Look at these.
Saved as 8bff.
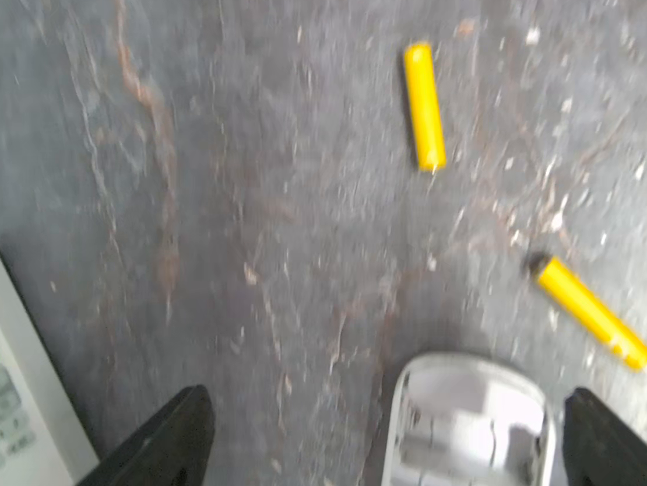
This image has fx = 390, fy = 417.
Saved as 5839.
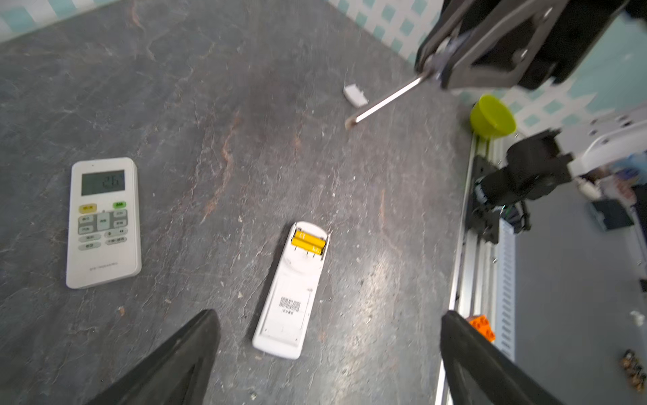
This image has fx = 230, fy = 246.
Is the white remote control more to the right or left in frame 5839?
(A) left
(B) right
(A)
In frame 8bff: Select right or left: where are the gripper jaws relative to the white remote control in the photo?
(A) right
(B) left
(A)
